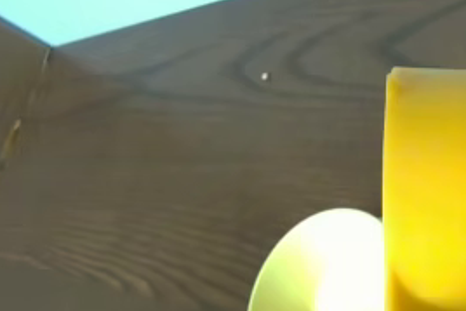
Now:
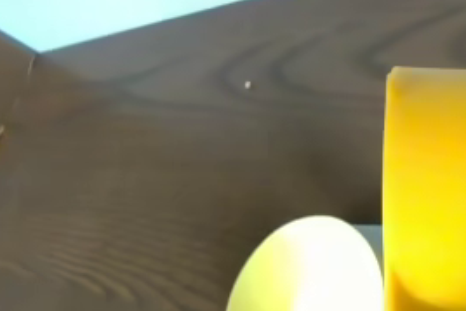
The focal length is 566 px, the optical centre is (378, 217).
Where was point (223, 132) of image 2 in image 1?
[240, 125]
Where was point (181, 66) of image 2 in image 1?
[196, 58]
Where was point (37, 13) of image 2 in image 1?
[51, 6]
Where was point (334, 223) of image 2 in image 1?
[358, 215]
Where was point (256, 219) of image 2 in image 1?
[273, 213]
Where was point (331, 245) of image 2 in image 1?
[354, 237]
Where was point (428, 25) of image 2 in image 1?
[449, 12]
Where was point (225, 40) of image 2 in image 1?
[240, 31]
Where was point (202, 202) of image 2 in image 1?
[220, 195]
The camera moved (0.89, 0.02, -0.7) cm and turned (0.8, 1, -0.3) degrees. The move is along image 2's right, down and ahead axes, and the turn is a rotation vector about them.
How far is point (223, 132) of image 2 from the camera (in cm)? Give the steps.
Match in image 1: (240, 125)
Lens distortion: small
Without the rotation = (240, 125) rotated by (-0.8, -1, 0.3) degrees = (230, 132)
Parallax in x = 230 − 223 = 7 px, too small to triangulate
Estimated depth ≈ 56.1 cm
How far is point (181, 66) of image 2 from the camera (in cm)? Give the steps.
Match in image 1: (196, 58)
Lens distortion: small
Without the rotation = (196, 58) rotated by (-0.8, -1, 0.3) degrees = (187, 65)
Parallax in x = 187 − 181 = 6 px, too small to triangulate
Estimated depth ≈ 65.2 cm
